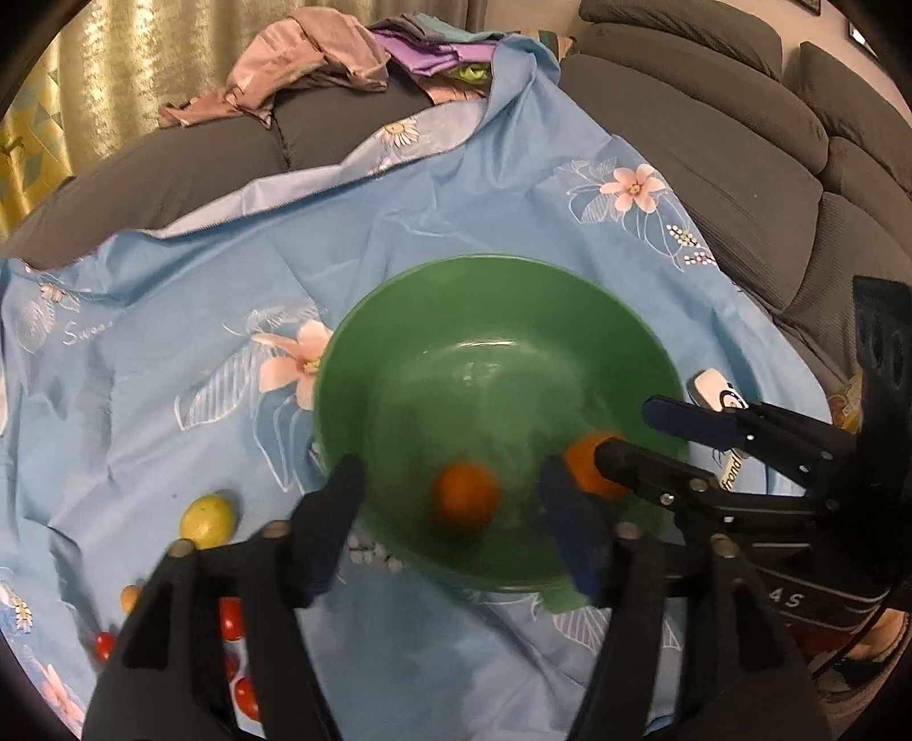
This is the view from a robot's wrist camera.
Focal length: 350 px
<question>How wide is the blurred orange from the gripper's point of view (metres)?</question>
<answer>About 0.039 m.</answer>
<question>What's the range from the camera to the yellow-green fruit (metres)?</question>
<answer>About 0.161 m.</answer>
<question>What's the length of the vector from the green bowl at (x=496, y=320) to the blurred orange at (x=466, y=496) (metres)?</question>
<answer>About 0.144 m.</answer>
<question>Compute the depth of the green bowl in camera coordinates. I need it in metres.</question>
<answer>About 0.272 m.</answer>
